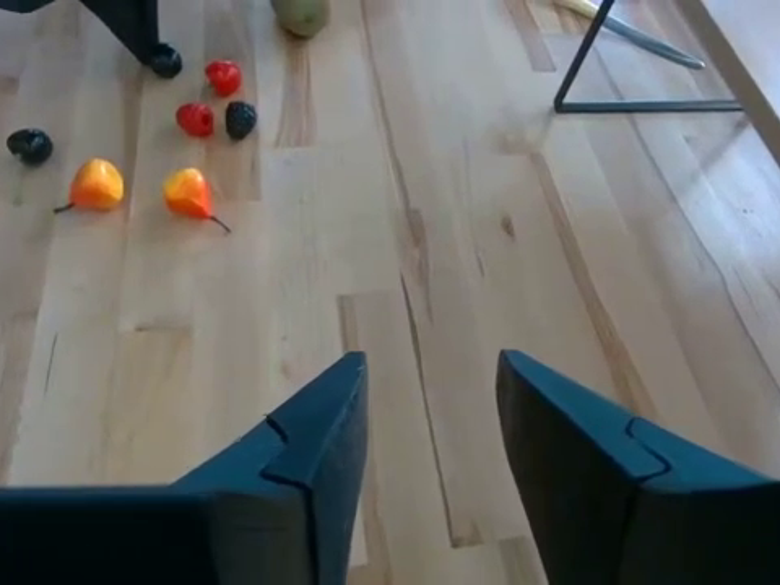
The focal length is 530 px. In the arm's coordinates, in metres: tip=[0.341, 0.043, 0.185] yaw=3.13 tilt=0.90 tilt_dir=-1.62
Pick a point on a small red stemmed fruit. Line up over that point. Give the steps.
Small red stemmed fruit: at (221, 70)
Spot straight below the gripper: (396, 518)
Offset right in the picture ≈ -0.134 m
Offset up in the picture ≈ 0.310 m
Picture right, in the arm's axes = (cos(yaw), sin(yaw)) = (cos(3.13), sin(3.13)) = (-1.000, 0.012)
Picture up, in the arm's axes = (-sin(yaw), cos(yaw)) = (-0.012, -1.000)
Move = offset right * picture right + offset up * picture up = -0.134 * (-1.000, 0.012) + 0.310 * (-0.012, -1.000) = (0.130, -0.312) m
Goal = tip + move = (0.341, 0.043) + (0.130, -0.312) = (0.471, -0.269) m
Distance to move = sqrt(0.130^2 + (-0.312)^2) = 0.338 m
Lined up already (within 0.02 m)? 0.338 >= 0.02, so no
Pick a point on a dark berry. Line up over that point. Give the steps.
Dark berry: at (239, 111)
Spot straight below the gripper: (396, 518)
Offset right in the picture ≈ -0.115 m
Offset up in the picture ≈ 0.269 m
Picture right, in the arm's axes = (cos(yaw), sin(yaw)) = (cos(3.13), sin(3.13)) = (-1.000, 0.012)
Picture up, in the arm's axes = (-sin(yaw), cos(yaw)) = (-0.012, -1.000)
Move = offset right * picture right + offset up * picture up = -0.115 * (-1.000, 0.012) + 0.269 * (-0.012, -1.000) = (0.112, -0.270) m
Goal = tip + move = (0.341, 0.043) + (0.112, -0.270) = (0.453, -0.227) m
Distance to move = sqrt(0.112^2 + (-0.270)^2) = 0.292 m
Lined up already (within 0.02 m)? 0.292 >= 0.02, so no
